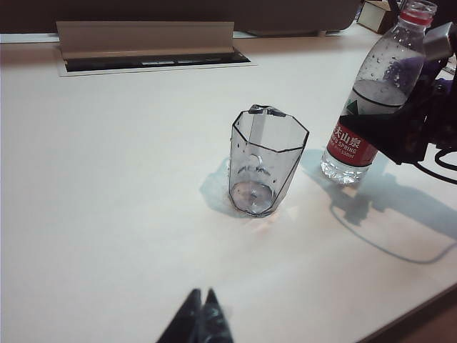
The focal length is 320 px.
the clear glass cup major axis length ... 0.122 m.
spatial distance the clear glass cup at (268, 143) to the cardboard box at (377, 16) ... 0.926 m.
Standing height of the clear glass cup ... 0.103 m.
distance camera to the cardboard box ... 1.062 m.
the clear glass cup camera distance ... 0.388 m.
